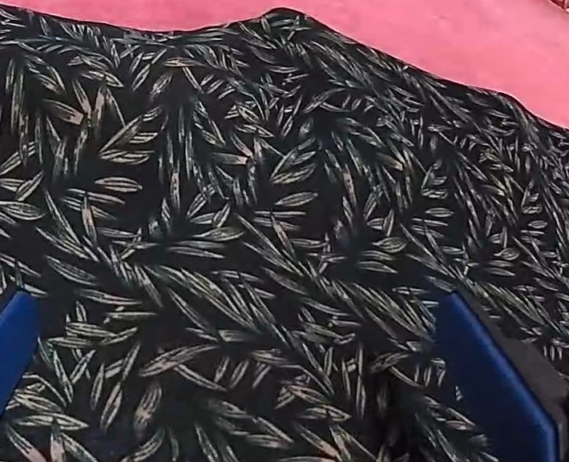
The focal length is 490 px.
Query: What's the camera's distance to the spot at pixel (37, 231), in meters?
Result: 0.125
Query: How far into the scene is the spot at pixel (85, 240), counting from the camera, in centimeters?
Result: 13.0
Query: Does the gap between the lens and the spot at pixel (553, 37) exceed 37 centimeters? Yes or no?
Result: yes
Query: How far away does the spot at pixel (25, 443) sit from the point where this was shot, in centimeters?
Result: 8.6
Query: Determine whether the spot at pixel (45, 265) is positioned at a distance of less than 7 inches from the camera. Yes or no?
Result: yes
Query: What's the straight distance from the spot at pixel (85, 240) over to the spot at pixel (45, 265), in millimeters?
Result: 14
